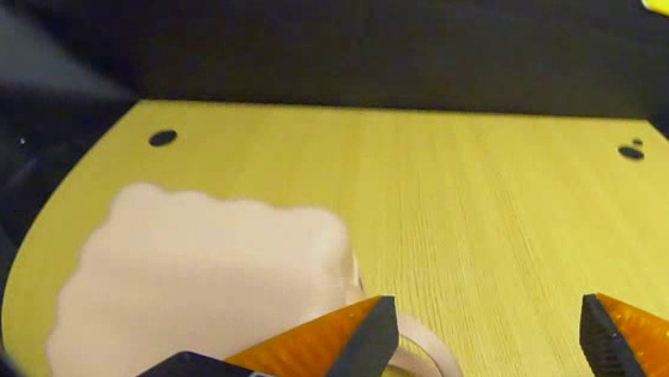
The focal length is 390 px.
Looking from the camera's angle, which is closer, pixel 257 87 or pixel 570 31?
pixel 570 31

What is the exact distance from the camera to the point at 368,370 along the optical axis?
0.120 meters

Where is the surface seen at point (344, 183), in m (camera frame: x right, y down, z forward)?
(0.015, -0.009, 0.586)

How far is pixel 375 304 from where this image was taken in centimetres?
14.6

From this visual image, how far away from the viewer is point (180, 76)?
64.4 cm

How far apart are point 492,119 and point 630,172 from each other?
287 millimetres

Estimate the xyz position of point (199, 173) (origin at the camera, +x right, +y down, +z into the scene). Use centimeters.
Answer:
(-23.3, -1.8, 62.8)

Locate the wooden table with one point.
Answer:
(507, 219)

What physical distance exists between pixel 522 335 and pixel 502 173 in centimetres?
30.6

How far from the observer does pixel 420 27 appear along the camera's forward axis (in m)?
0.516

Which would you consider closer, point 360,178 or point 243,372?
point 243,372

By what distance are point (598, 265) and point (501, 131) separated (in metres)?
0.346

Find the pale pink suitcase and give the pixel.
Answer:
(206, 280)

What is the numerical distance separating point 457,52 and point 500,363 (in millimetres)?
496

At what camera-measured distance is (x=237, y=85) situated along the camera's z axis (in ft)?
2.118

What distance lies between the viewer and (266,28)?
21.27 inches

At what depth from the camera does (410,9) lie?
0.493 metres

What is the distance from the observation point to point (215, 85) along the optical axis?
654 millimetres

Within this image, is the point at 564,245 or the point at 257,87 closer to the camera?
the point at 564,245
